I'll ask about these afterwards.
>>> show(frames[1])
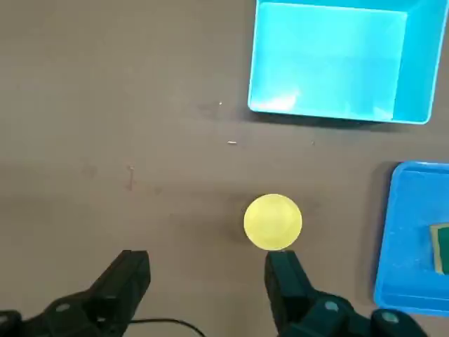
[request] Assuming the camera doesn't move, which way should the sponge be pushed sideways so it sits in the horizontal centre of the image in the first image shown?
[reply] left
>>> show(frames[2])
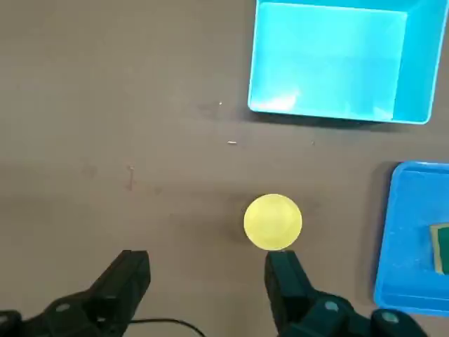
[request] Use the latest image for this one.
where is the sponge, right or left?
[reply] right
